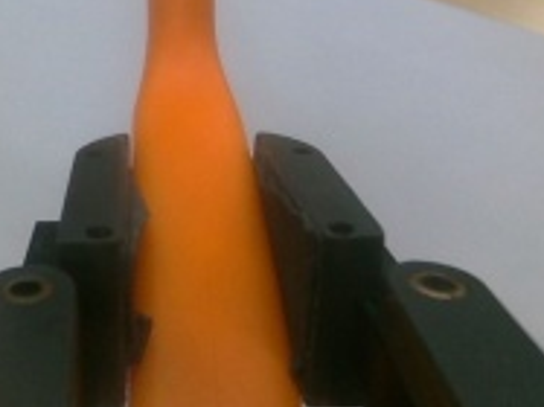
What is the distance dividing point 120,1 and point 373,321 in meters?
0.273

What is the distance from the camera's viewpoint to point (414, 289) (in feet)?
0.247

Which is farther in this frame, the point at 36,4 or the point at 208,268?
the point at 36,4

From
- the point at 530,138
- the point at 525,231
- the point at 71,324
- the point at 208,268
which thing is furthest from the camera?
the point at 530,138

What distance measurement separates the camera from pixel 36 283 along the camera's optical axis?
0.070 metres

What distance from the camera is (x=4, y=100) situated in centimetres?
24.3

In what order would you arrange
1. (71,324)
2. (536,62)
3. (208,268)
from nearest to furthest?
(71,324) → (208,268) → (536,62)

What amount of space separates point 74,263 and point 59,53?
0.222 metres

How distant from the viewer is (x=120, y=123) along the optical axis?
244mm

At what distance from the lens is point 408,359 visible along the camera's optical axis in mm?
70

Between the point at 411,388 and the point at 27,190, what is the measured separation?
17.5 centimetres

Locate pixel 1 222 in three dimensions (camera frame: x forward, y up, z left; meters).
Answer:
(0.200, -0.007, 0.090)

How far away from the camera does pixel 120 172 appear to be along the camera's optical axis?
96 mm

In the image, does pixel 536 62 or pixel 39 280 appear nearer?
pixel 39 280

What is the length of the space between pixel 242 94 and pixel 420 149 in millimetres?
73

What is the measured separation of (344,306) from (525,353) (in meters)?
0.021

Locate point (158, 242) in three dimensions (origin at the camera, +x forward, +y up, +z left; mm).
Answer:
(92, -6, 17)

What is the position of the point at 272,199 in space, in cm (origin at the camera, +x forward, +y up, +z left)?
(9.6, 0.1, 0.0)

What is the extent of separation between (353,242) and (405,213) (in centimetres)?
16.1

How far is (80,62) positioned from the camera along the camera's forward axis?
0.268 m

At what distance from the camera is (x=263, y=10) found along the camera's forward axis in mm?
322

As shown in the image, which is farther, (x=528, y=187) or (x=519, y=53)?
(x=519, y=53)

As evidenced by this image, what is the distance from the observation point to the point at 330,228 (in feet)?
0.268
